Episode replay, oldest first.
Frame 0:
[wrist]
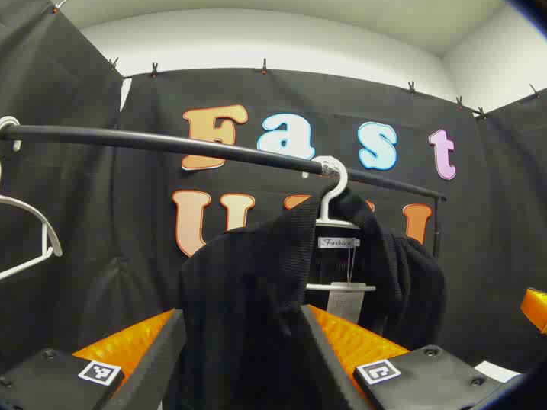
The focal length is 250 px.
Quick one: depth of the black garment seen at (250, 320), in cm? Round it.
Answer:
28 cm
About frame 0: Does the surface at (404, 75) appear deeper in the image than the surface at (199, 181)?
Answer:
yes
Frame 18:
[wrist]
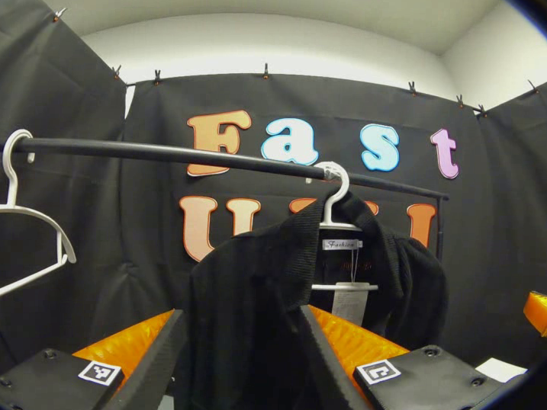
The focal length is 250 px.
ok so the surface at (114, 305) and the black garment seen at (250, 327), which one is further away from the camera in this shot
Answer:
the surface at (114, 305)
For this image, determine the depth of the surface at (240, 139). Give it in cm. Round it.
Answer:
102 cm
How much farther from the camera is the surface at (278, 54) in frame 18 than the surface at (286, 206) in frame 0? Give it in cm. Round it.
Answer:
24 cm
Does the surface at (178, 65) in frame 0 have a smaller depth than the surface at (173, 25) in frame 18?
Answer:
yes
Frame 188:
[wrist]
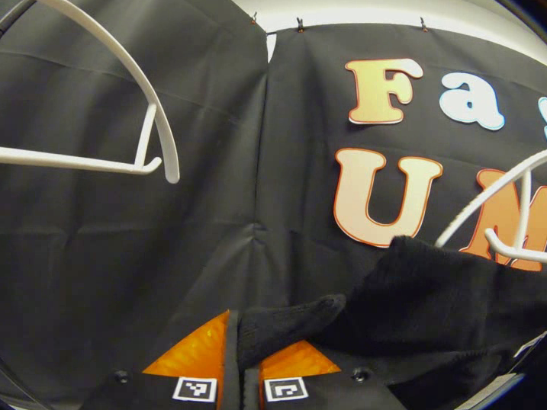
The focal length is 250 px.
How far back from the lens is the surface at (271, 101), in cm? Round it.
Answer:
99 cm
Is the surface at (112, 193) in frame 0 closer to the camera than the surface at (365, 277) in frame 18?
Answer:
no
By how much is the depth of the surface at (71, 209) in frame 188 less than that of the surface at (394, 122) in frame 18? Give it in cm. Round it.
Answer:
67 cm
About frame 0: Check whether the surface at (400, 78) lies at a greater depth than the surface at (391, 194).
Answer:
yes
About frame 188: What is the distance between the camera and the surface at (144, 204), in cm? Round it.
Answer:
57 cm
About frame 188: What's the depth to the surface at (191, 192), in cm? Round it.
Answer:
72 cm
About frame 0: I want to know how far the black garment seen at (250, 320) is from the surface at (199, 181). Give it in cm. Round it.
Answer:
78 cm
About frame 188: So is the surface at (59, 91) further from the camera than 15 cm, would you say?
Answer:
yes
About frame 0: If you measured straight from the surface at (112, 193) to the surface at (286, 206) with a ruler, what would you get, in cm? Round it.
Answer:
77 cm
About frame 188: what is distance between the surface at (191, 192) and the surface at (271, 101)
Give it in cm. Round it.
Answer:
60 cm
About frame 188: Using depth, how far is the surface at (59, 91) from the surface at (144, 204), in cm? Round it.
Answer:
39 cm
